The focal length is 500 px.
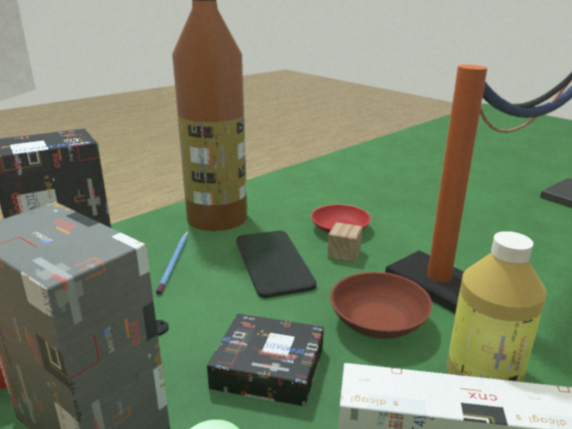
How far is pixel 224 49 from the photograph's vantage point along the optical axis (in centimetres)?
62.2

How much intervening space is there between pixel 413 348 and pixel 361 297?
0.086m

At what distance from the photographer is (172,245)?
0.675 meters

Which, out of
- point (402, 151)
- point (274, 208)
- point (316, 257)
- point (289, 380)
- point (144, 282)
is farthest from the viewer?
point (402, 151)

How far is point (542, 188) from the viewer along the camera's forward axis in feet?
2.830

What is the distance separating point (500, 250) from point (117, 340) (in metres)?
0.292

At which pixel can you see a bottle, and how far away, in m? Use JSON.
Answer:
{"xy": [210, 118], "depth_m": 0.645}

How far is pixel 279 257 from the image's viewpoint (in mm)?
632

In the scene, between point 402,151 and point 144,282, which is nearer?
point 144,282

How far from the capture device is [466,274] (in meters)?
0.424

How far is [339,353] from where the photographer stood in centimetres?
48.3

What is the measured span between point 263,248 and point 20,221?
331 millimetres

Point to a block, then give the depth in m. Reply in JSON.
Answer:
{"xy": [345, 242], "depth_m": 0.626}

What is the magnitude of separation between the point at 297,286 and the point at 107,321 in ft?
0.911

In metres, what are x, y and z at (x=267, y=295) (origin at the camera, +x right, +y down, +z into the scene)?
(-0.020, 0.090, 0.562)

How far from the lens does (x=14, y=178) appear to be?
0.515 metres

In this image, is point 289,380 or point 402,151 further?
point 402,151

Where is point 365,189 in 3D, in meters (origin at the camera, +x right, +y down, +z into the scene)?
(0.136, -0.042, 0.854)

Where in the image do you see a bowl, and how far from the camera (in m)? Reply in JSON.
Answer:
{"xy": [380, 304], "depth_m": 0.547}

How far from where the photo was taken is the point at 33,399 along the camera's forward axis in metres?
0.372

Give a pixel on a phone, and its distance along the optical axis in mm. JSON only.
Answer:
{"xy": [274, 264], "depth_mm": 616}
